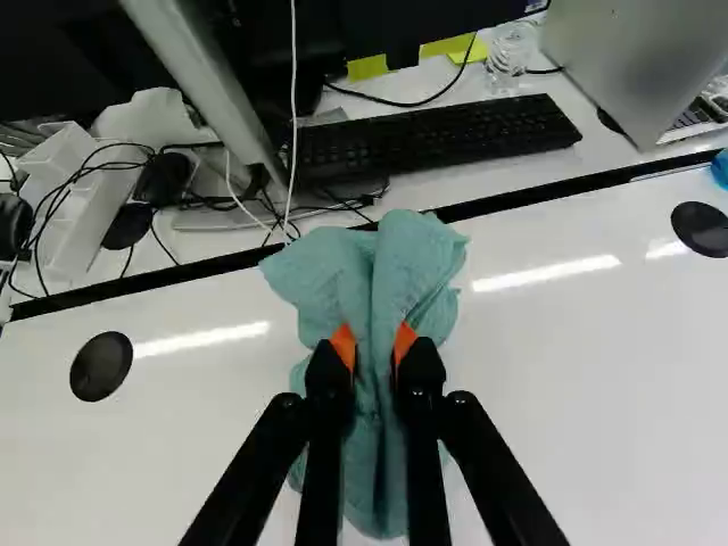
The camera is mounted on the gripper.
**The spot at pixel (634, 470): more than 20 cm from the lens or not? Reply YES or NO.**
YES

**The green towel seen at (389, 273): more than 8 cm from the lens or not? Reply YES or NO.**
YES

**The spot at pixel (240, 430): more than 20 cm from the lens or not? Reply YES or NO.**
YES

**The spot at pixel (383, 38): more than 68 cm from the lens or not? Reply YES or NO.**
NO

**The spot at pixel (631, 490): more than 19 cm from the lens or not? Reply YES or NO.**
YES

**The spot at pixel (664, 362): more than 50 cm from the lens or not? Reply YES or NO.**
NO

